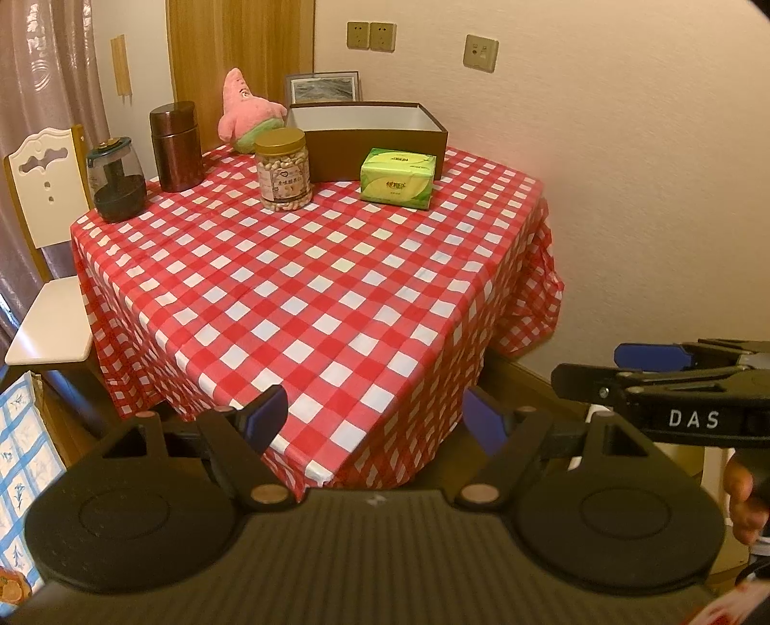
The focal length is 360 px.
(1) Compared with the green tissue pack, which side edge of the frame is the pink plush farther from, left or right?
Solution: right
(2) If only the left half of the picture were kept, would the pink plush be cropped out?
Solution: no
